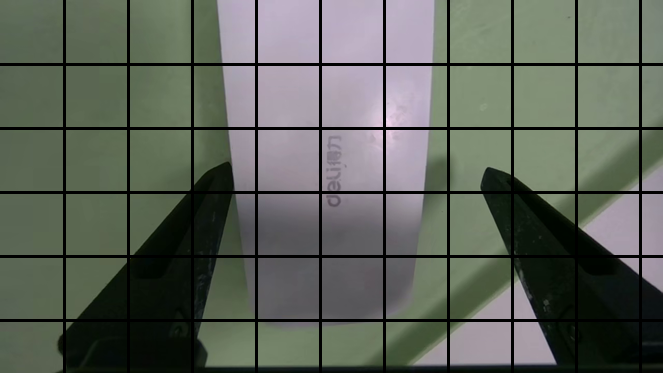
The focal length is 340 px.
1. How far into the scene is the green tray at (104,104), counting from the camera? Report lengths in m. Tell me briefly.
It's about 0.115 m away.
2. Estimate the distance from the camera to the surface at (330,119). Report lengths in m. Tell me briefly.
0.096 m.
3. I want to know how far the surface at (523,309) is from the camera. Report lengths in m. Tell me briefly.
0.172 m or so.
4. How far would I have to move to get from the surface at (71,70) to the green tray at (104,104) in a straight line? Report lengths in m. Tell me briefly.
Looks like 0.014 m.
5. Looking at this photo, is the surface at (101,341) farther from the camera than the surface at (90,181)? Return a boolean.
False
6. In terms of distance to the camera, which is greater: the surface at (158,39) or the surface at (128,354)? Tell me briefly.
Probably the surface at (158,39).
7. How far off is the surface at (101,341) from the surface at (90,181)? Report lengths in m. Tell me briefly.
Roughly 0.086 m in a straight line.
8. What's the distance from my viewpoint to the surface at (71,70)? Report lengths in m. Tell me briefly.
Looks like 0.110 m.
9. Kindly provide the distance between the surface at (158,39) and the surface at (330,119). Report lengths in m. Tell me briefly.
The distance is about 0.067 m.
